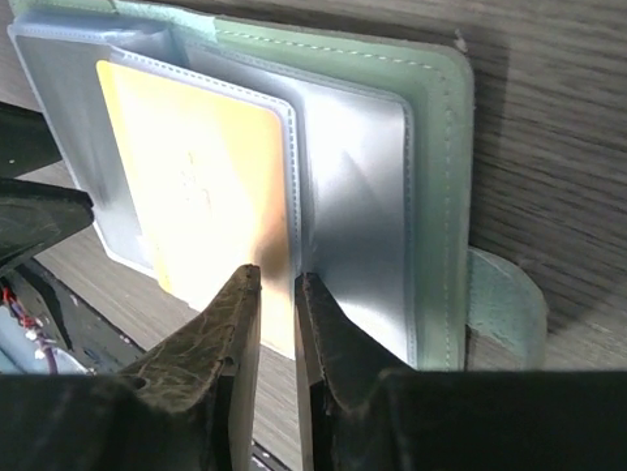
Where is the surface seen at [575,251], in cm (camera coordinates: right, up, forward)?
(4.6, -0.3, 10.0)

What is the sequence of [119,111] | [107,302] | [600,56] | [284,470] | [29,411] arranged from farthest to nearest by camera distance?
[107,302], [284,470], [119,111], [600,56], [29,411]

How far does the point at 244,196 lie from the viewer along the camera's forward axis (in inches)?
5.53

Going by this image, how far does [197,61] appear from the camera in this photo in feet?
0.423

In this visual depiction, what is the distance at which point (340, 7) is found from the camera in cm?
10.3

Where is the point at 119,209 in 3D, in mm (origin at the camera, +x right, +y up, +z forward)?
(-65, 9, 186)

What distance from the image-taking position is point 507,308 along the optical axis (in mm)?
117

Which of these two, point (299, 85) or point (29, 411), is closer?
point (29, 411)

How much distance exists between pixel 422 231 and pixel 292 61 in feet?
0.142

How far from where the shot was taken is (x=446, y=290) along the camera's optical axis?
0.121m

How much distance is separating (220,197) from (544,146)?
0.269 ft

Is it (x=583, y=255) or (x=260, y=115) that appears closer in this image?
(x=583, y=255)

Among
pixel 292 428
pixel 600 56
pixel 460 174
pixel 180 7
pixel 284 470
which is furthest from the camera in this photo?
pixel 284 470

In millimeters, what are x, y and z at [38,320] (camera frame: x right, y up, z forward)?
(-214, -66, 429)

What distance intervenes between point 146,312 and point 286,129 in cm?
18.6

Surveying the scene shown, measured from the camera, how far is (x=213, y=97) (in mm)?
127

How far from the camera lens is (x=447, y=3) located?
89 mm

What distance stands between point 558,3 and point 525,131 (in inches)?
0.82

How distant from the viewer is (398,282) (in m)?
0.127

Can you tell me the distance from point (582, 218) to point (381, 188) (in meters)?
0.037

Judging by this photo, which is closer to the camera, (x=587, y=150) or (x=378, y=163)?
(x=587, y=150)

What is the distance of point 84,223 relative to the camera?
18.3cm
